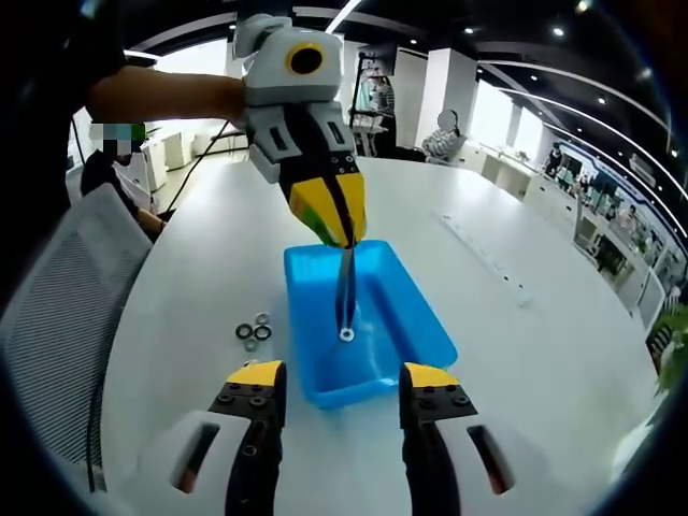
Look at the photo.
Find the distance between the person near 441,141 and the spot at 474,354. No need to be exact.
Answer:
about 91 inches
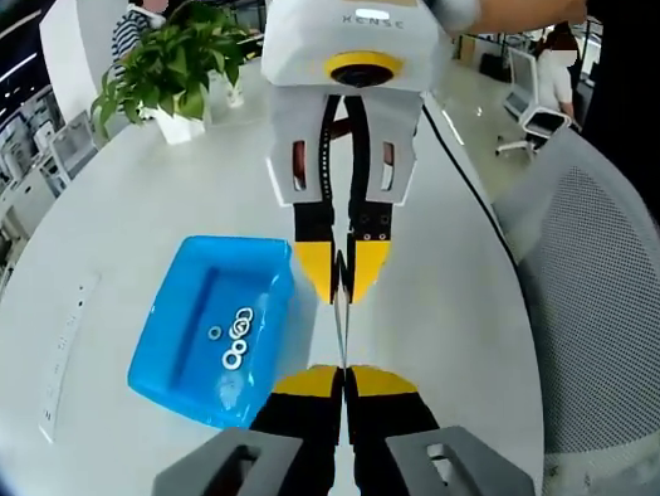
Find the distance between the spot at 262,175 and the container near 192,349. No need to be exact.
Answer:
about 11 inches
